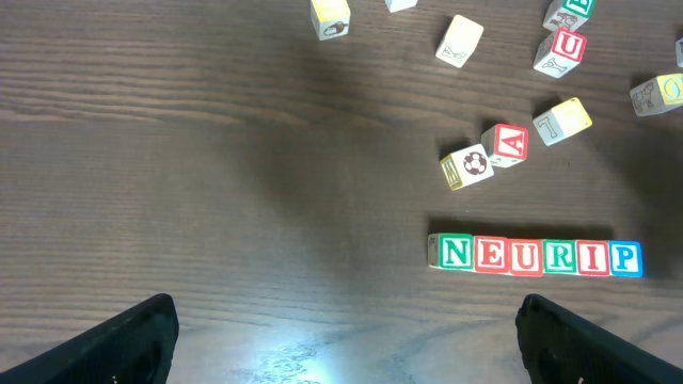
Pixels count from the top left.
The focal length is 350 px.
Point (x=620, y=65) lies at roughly 0.361 metres from the camera.
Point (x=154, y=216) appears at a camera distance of 0.302 metres.
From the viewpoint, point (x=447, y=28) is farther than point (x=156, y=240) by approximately 0.055 metres.
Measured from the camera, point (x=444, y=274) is 0.311 metres away.
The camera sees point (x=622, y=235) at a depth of 0.330 metres.
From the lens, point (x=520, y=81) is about 0.350 metres away.
